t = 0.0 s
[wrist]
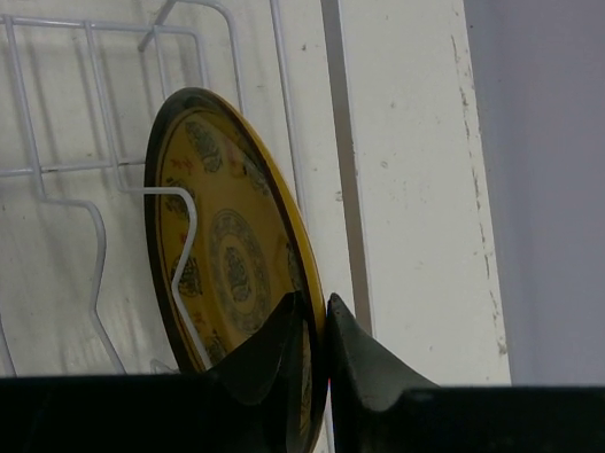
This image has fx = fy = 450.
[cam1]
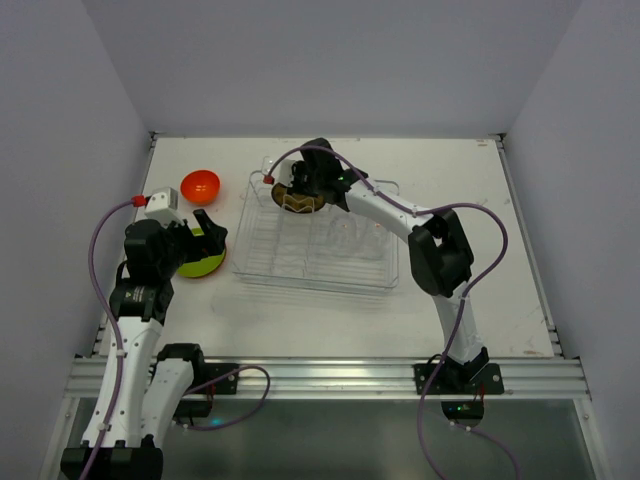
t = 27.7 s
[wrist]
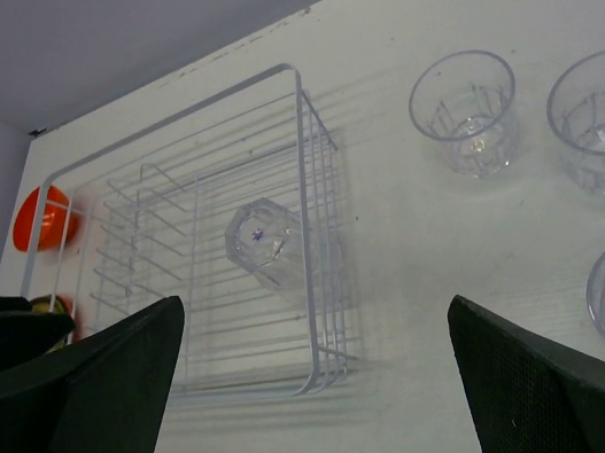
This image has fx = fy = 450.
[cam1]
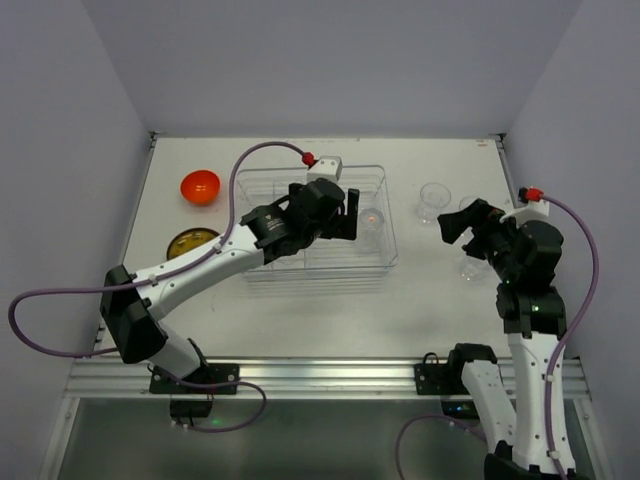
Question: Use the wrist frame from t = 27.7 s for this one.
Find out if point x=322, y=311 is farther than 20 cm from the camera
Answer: Yes.

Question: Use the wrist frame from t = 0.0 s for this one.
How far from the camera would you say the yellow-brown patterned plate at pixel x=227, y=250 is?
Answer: Around 17.9 cm.

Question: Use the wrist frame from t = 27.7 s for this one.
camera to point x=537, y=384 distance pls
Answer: Around 8.8 cm.

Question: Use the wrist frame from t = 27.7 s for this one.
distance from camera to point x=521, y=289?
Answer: Around 36.6 cm.

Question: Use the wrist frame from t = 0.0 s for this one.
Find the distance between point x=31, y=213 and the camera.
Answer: Around 21.2 cm.

